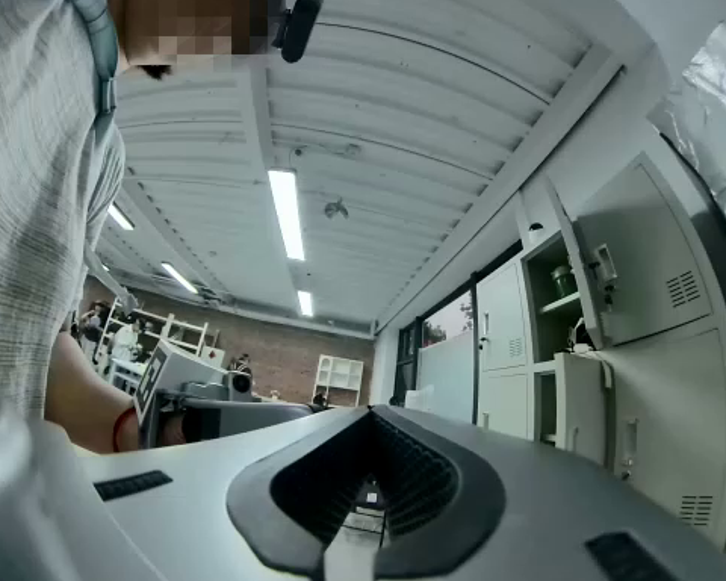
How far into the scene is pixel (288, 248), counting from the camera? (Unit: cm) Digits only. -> 246.4
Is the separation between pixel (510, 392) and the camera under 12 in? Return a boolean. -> false
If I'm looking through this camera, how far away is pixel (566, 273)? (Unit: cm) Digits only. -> 64.7
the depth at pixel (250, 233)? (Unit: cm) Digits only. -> 255.2
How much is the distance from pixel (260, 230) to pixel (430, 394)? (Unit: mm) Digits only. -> 2650
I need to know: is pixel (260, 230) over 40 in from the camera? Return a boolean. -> true
